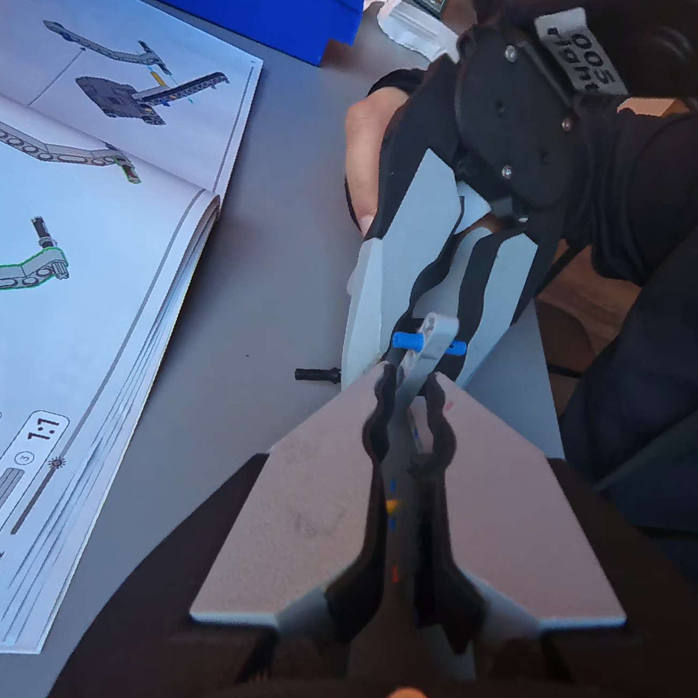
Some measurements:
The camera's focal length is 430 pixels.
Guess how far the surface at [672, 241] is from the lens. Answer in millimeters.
approx. 316 millimeters
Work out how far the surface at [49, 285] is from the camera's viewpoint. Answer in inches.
approx. 6.9 inches
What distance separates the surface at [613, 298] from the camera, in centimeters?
approx. 211.7 centimeters
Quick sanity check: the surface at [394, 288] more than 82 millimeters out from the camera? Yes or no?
yes
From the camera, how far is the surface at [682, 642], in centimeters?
approx. 4.9 centimeters
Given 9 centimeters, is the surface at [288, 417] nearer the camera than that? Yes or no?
no
